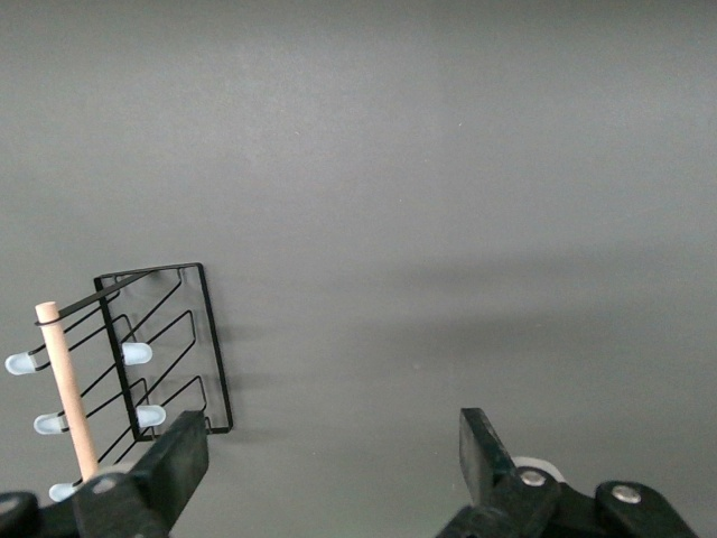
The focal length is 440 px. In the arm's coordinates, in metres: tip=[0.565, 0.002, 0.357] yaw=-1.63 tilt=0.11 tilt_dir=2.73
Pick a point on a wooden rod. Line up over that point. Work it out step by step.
Wooden rod: pixel (53, 333)
Going straight down, the gripper lands at: (364, 267)
Gap right in the image ≈ -0.228 m
Gap up in the image ≈ -0.008 m
Image right, in the arm's axes = (cos(yaw), sin(yaw)) = (cos(-1.63), sin(-1.63)) = (-0.059, -0.998)
Image up, in the arm's axes = (-sin(yaw), cos(yaw)) = (0.998, -0.059)
Move = gap right * image right + gap up * image up = -0.228 * (-0.059, -0.998) + (-0.008) * (0.998, -0.059) = (0.005, 0.228) m
Goal = tip + move = (0.565, 0.002) + (0.005, 0.228) = (0.570, 0.230) m
Length of the move = sqrt(0.005^2 + 0.228^2) = 0.228 m
Already lined up (within 0.02 m)? 0.228 >= 0.02, so no
